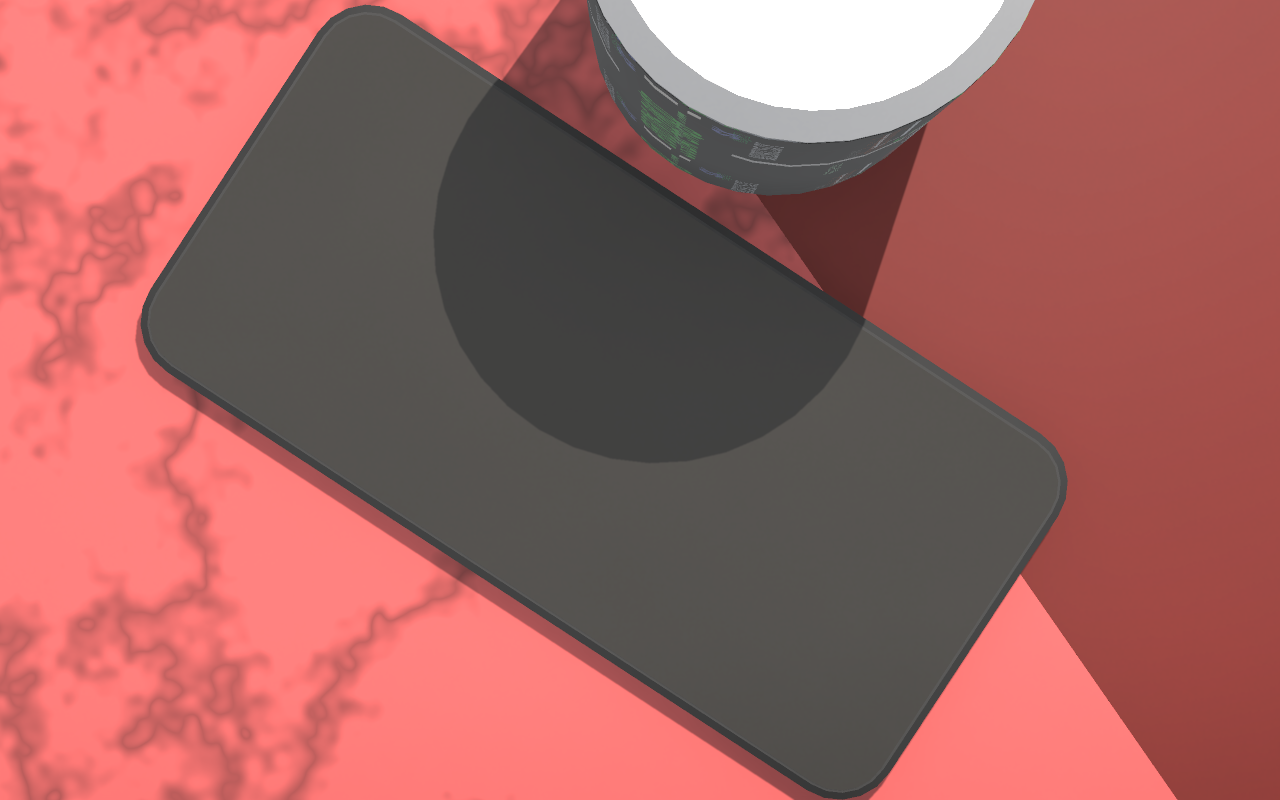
Using depth, how far is the spot at pixel 1053,558 from the phone at 603,402, in mm? A rough figure will do. -> Roughly 88 millimeters.
Any idea how far the spot at pixel 588,30 is from the spot at pixel 660,13, in mm? A rough figure will do. -> Roughly 123 millimeters.
how far away is the spot at pixel 581,629 from the spot at pixel 465,133
Give it in mm. A rough figure will do. -> Roughly 91 millimeters.
Find the distance between the spot at pixel 948,121 and the spot at pixel 494,796. Give it in mm. A rough figure will do. -> Roughly 149 millimeters.
the depth at the phone at 603,402, in mm? A rough figure will do. -> Roughly 469 millimeters.
Between the spot at pixel 581,629 and the spot at pixel 660,13, what's closest to the camera? -> The spot at pixel 660,13.
Give me the range from the camera to the spot at pixel 1053,558. Give it in mm. A rough figure will do. -> Roughly 478 millimeters.
What depth does the camera see the spot at pixel 588,30 at, in mm? A rough figure will do. -> Roughly 477 millimeters.
